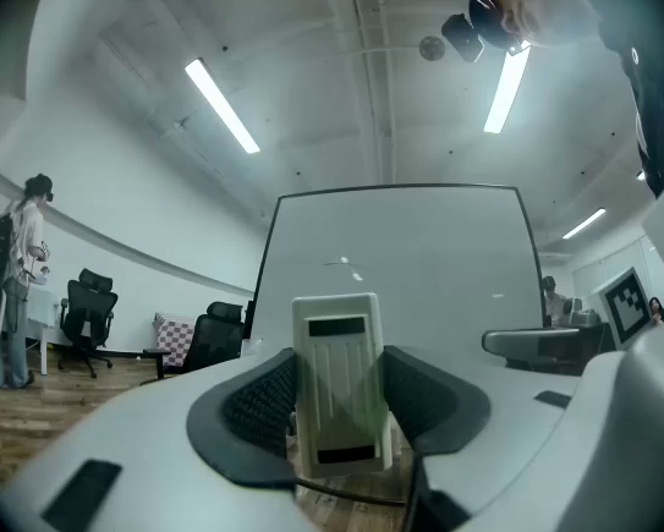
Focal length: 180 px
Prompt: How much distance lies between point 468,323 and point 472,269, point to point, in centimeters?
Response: 21.3 cm

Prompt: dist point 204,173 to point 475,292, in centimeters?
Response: 402.3 cm

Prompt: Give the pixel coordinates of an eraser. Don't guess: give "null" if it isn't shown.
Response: 338,372

